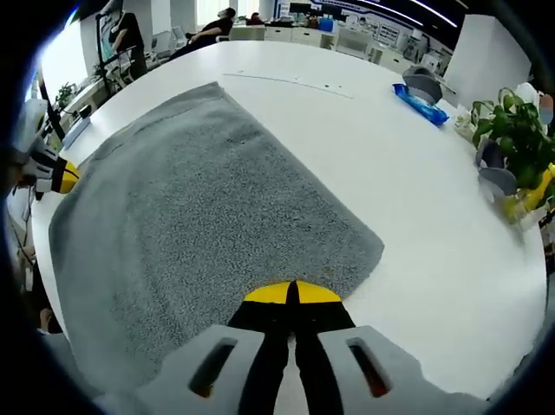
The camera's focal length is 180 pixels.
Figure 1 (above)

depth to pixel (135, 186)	14.1 cm
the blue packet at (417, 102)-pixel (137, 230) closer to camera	Pixel (137, 230)
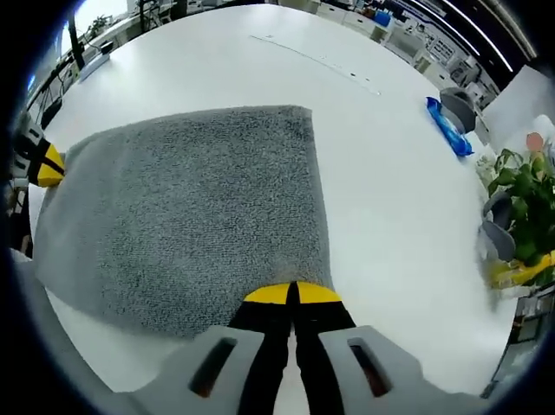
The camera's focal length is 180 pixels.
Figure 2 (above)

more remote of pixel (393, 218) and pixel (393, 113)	Pixel (393, 113)
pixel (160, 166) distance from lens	11.4 cm
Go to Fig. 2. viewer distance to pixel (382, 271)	13.9 cm
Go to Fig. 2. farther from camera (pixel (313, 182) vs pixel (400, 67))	Pixel (400, 67)
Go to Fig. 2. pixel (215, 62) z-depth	20.0 cm
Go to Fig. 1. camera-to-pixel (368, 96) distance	32.3 cm
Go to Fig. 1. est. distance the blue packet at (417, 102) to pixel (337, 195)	41.4 cm
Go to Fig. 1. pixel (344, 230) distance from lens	13.4 cm
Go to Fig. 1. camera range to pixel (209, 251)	11.8 cm
